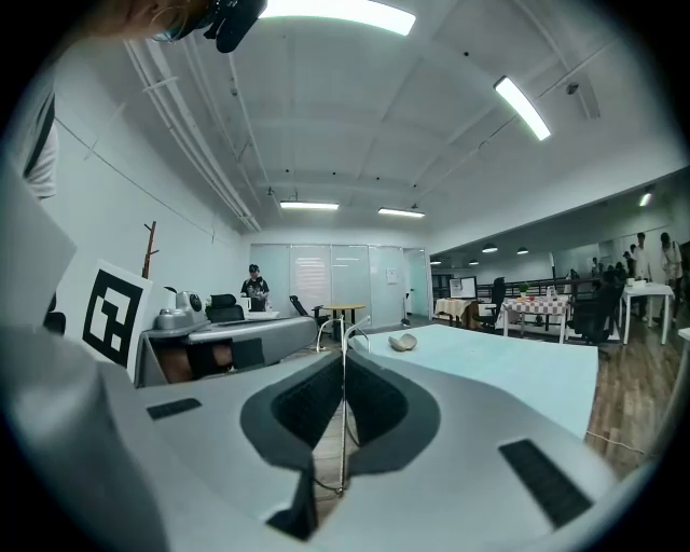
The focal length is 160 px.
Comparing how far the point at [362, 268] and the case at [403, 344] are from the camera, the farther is the point at [362, 268].
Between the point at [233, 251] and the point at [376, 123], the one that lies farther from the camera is the point at [233, 251].
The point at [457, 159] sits 254cm from the camera.
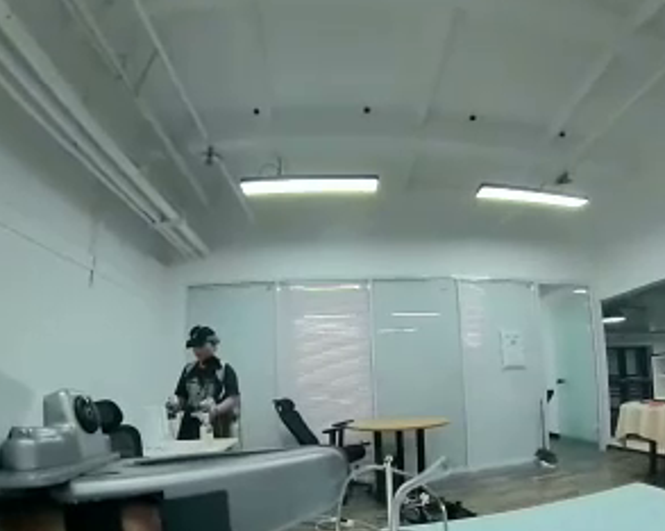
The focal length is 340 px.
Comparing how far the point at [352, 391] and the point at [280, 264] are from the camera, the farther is the point at [280, 264].
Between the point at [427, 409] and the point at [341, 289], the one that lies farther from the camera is the point at [341, 289].
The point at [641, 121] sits 275cm from the camera.
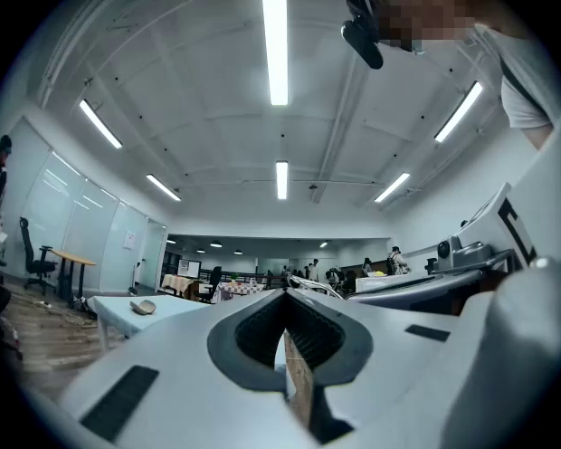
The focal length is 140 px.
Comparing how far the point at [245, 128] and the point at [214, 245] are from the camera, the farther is the point at [214, 245].
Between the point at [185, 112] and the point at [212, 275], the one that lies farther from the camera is the point at [212, 275].
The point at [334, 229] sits 409cm from the camera.
